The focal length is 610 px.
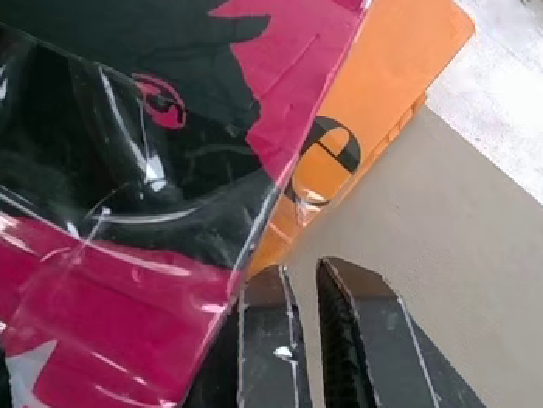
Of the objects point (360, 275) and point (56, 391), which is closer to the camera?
point (56, 391)

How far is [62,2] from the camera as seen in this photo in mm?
81

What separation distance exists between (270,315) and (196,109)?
0.028m

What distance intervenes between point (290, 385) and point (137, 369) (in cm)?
1.7

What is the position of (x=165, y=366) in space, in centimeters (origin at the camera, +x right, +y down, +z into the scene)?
(-1.2, 1.8, 6.8)

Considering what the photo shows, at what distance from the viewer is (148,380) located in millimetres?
67

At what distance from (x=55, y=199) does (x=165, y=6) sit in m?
0.031

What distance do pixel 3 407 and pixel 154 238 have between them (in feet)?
0.081

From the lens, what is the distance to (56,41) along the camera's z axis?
3.09 inches

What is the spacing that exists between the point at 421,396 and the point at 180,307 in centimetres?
2.8

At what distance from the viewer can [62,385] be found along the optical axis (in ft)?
0.216

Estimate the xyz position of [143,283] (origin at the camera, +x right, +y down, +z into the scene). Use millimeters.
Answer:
(-15, 9, 71)

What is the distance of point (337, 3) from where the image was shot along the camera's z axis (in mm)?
91

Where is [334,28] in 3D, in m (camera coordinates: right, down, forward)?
(0.009, -0.025, 0.089)

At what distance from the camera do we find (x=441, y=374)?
2.72 inches

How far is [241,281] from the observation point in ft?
0.242

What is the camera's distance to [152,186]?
0.074 metres

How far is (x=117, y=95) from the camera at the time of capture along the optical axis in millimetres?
77

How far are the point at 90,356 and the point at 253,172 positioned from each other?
0.097ft
